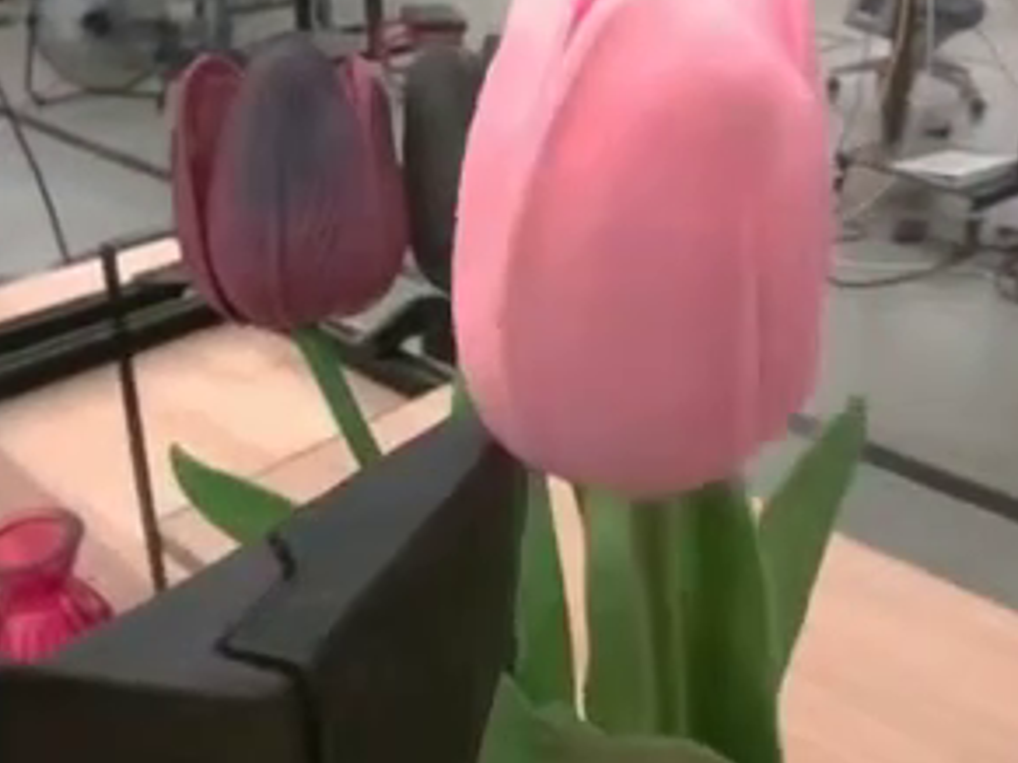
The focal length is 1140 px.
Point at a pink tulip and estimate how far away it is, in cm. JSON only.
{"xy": [648, 145], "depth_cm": 7.9}
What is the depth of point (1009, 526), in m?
2.053
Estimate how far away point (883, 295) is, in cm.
297.2
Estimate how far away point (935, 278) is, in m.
3.080
